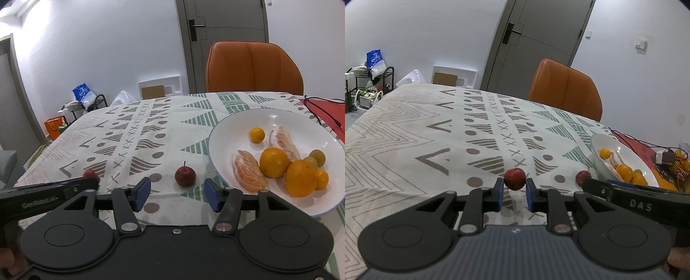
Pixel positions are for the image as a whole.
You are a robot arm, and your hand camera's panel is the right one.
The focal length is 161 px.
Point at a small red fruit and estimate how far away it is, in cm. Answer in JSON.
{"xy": [515, 179], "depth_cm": 15.2}
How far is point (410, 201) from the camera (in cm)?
12.4
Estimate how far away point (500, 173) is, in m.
0.20
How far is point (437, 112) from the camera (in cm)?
26.9
